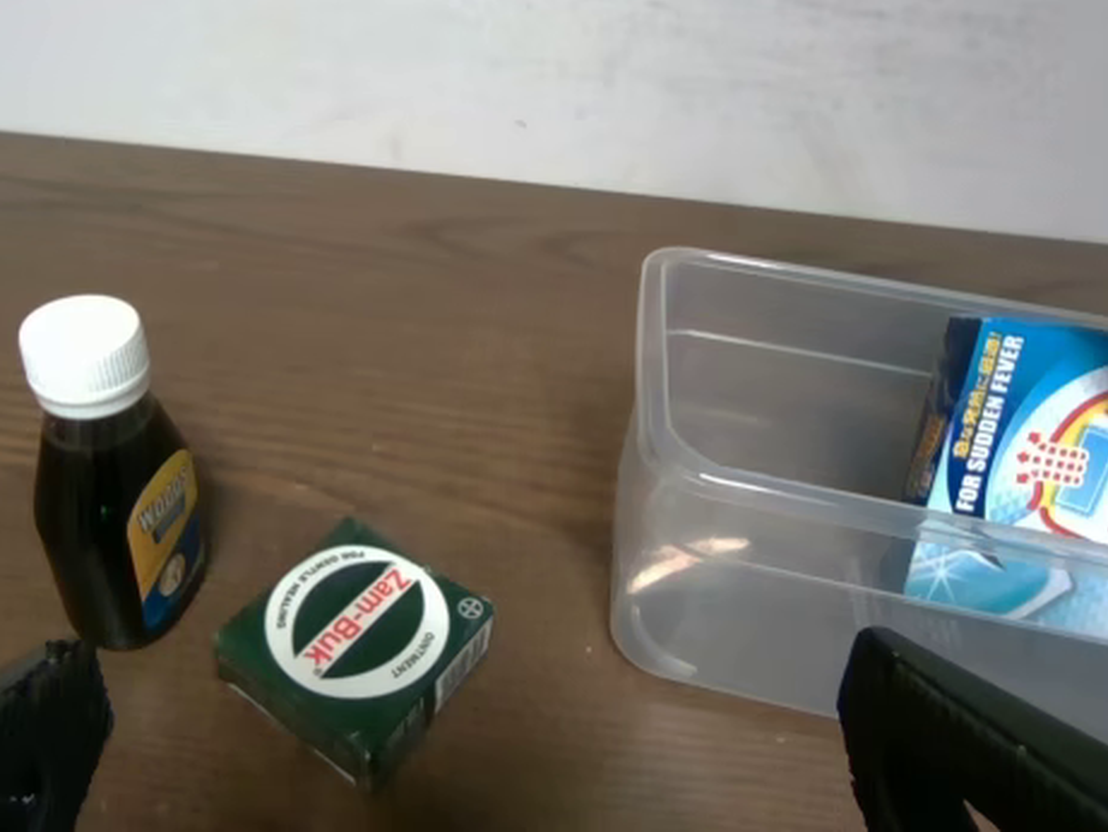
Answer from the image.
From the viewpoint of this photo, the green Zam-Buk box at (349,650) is 23 centimetres away.
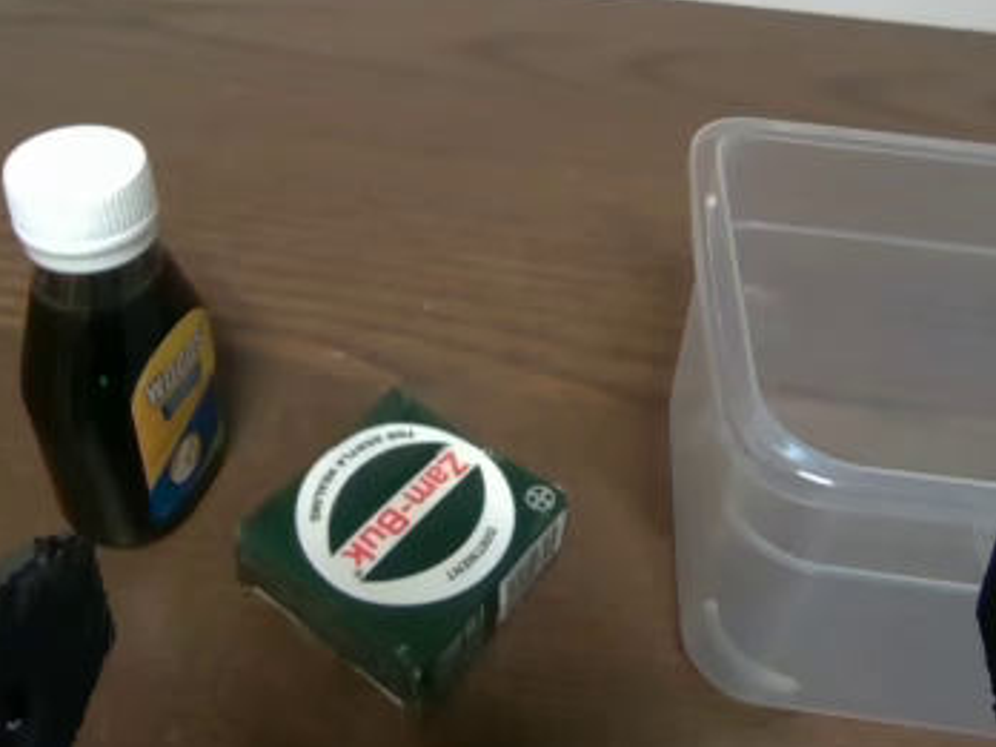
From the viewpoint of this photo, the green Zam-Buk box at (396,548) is 23 centimetres away.
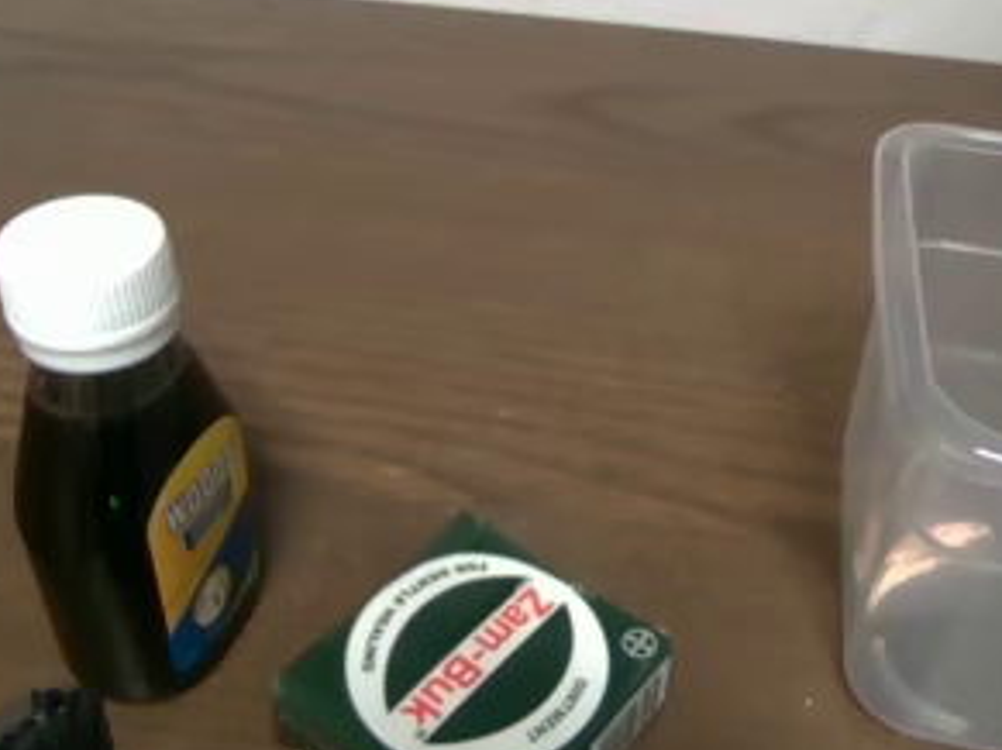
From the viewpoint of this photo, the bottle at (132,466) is 22 centimetres away.
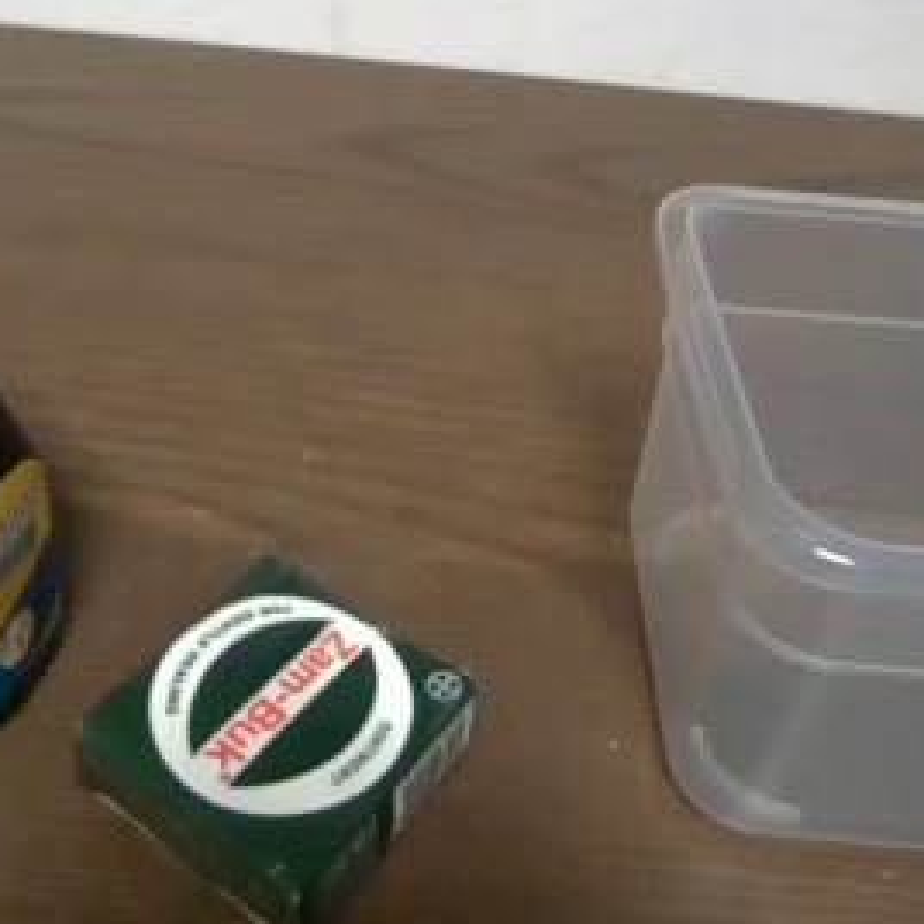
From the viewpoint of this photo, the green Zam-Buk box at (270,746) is 23 centimetres away.
